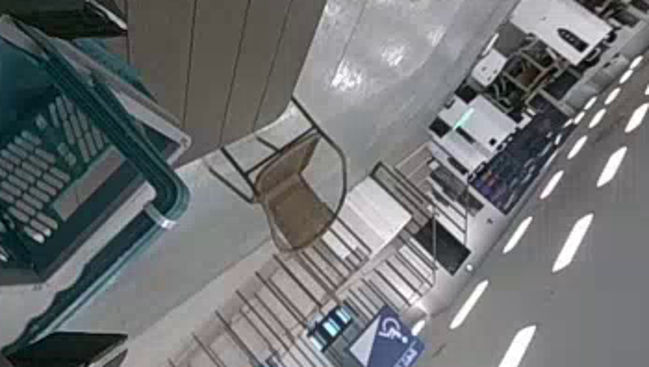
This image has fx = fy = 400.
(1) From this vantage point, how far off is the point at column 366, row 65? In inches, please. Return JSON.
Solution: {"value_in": 118.7}
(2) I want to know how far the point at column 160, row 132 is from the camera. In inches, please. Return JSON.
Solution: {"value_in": 14.1}
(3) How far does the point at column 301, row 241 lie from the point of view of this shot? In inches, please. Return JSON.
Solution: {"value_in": 84.4}
